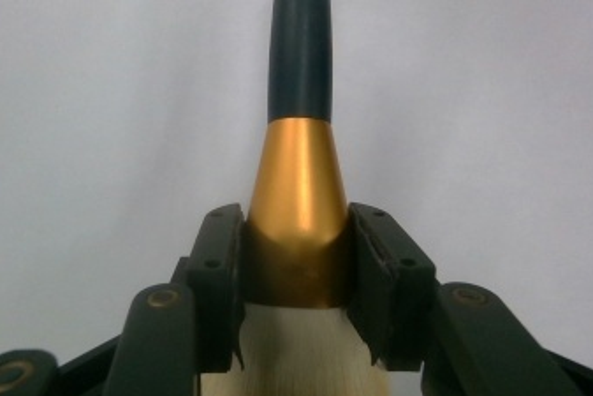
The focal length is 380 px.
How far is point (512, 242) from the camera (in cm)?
16.4
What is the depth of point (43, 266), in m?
0.13
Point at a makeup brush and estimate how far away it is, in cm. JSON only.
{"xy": [308, 379], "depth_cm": 7.5}
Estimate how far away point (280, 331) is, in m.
0.08
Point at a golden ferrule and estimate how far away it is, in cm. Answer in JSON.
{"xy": [296, 275], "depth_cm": 7.9}
